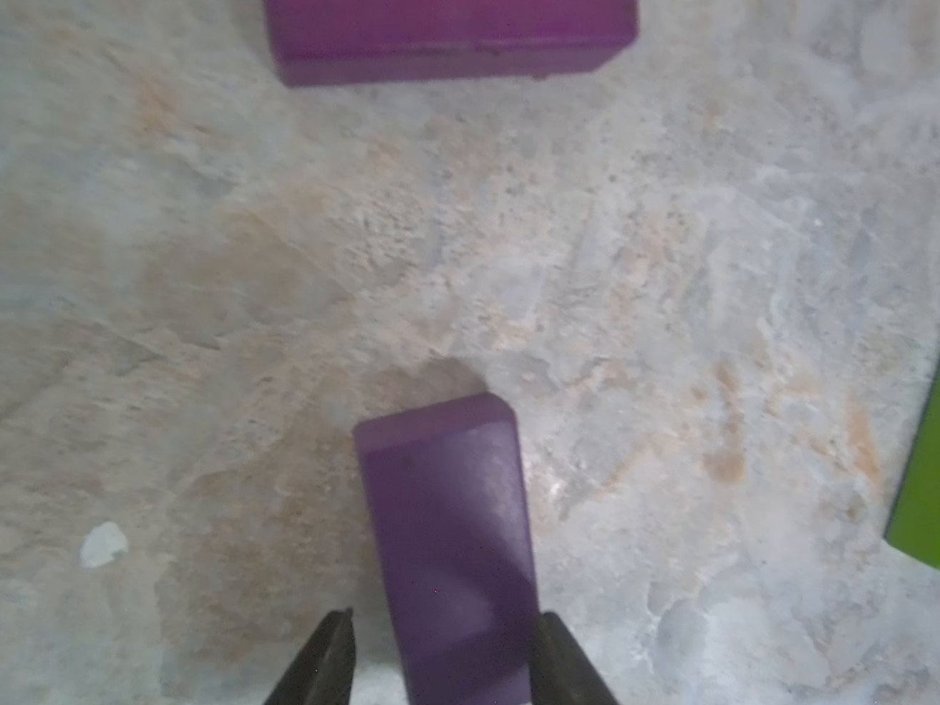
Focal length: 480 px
State the distance between the gripper fingertips and the purple block at (451,497).
A: 139 mm
B: 50 mm
C: 30 mm
D: 83 mm

C

